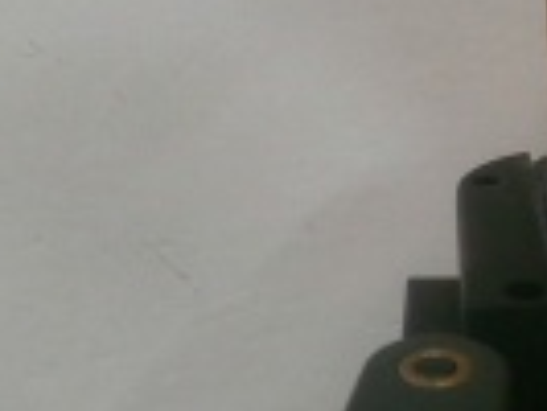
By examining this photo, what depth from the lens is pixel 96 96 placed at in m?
0.154

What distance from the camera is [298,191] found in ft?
0.468

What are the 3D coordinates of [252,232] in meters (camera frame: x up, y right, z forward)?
(-0.004, -0.002, 0.139)

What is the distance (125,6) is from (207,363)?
0.068 m

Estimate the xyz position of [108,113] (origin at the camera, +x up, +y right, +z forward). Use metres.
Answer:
(0.014, -0.025, 0.152)

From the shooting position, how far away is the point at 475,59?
15.5 centimetres

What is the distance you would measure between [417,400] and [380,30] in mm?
102

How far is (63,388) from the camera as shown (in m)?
0.128

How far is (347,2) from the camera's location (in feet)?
0.534

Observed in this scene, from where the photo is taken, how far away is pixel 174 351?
0.425 ft

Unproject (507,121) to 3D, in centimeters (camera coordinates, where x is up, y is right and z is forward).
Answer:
(1.4, 4.0, 14.8)

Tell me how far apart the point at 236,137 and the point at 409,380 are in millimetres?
82

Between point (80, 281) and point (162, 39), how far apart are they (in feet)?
0.152

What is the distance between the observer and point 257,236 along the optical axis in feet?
0.455

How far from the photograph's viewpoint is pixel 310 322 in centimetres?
13.1

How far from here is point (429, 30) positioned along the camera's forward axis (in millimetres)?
159
